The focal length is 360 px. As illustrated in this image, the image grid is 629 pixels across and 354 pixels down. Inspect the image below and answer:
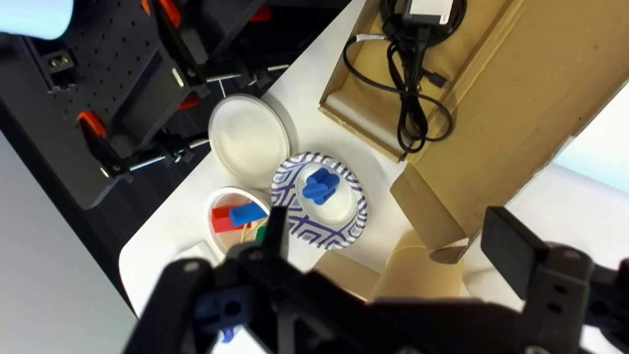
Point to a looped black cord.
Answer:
(412, 117)

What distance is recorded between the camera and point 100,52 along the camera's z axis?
0.406 metres

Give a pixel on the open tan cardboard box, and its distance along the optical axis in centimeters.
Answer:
(515, 83), 27.7 centimeters

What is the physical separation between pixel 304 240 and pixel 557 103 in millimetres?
396

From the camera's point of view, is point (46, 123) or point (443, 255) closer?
point (443, 255)

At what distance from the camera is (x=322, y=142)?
1.663 ft

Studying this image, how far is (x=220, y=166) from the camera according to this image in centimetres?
61.7

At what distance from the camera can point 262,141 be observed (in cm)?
55.3

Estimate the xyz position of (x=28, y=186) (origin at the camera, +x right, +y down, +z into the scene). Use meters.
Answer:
(-1.751, 0.051, 2.191)

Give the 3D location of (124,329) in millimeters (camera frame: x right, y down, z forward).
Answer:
(-1184, 933, 2215)

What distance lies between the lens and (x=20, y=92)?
502 mm

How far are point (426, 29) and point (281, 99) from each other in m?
0.230

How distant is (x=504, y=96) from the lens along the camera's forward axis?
0.937 feet

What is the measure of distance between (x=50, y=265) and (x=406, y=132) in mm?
2407

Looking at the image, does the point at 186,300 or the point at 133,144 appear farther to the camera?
the point at 133,144

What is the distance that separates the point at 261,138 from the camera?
21.72 inches

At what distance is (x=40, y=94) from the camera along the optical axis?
0.483 metres

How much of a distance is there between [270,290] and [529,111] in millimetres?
233

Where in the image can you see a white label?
[430, 7]
